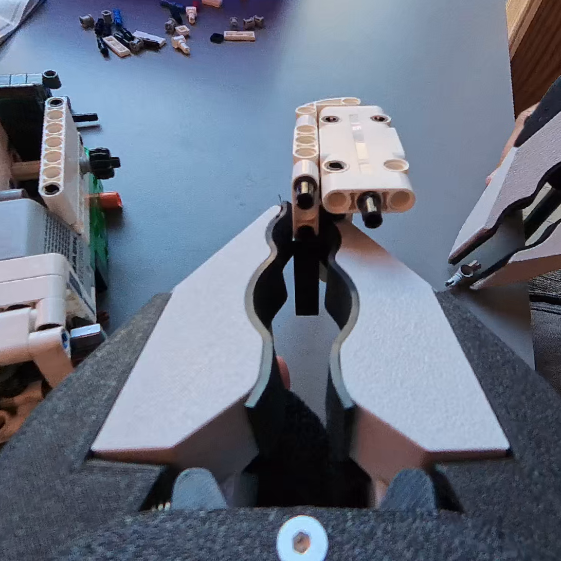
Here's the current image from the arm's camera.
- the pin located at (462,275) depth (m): 0.205
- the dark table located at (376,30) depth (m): 0.348
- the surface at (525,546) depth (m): 0.050
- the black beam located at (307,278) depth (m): 0.131
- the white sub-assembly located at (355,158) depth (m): 0.112
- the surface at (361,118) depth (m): 0.130
